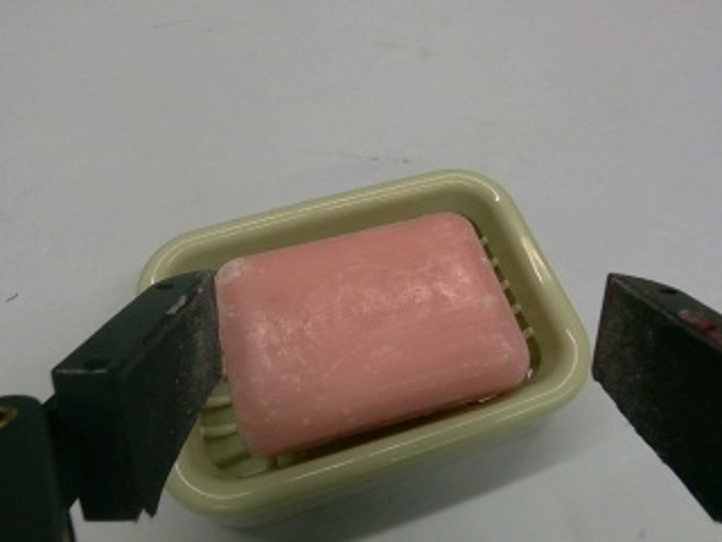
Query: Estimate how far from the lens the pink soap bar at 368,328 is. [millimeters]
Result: 125mm.
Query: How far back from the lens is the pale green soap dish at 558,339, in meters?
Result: 0.140m.
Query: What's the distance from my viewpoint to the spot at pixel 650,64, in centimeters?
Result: 24.3cm.
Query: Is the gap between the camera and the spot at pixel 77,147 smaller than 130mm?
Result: No.
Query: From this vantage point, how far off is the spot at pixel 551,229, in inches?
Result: 7.7in.
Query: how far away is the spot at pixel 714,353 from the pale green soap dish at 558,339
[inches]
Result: 2.8in.
